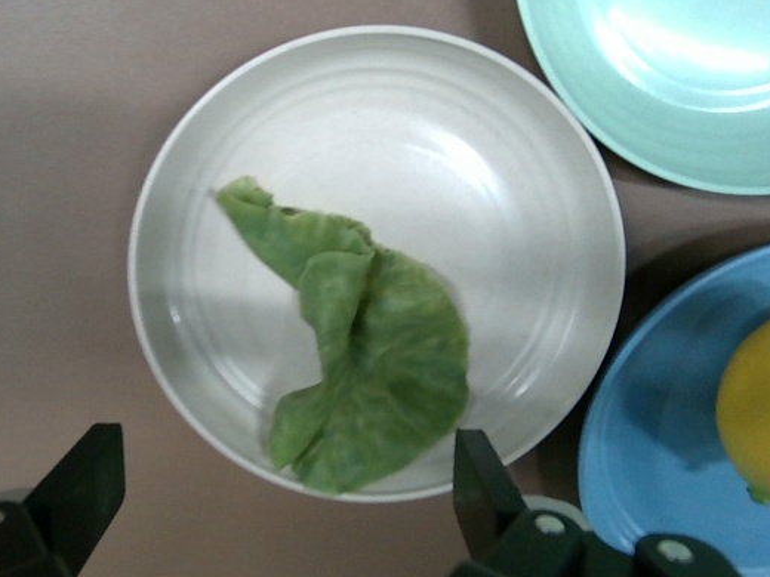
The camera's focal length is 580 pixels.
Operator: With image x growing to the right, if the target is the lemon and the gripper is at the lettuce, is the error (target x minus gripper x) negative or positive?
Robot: positive
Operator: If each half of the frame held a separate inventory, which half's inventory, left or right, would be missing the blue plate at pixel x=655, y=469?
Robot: left
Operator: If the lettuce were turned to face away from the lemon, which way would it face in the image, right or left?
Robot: left
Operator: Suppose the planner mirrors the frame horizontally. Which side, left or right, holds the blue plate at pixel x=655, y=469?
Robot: left
